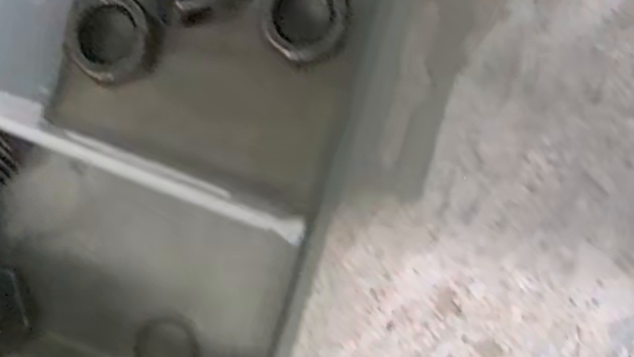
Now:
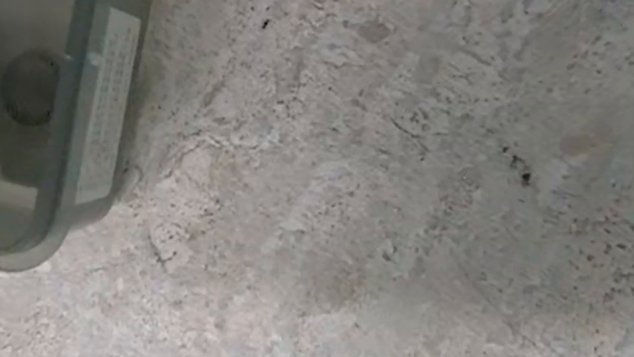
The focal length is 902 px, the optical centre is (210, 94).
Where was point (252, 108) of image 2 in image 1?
out of view
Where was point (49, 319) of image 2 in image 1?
out of view
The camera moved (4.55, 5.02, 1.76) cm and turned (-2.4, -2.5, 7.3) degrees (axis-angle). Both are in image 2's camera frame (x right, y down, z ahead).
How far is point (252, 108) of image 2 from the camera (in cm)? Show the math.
Match in image 1: out of view, so can't triangulate
Estimated depth ≈ 19.5 cm
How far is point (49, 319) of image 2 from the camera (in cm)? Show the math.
Match in image 1: out of view, so can't triangulate
Estimated depth ≈ 20.1 cm
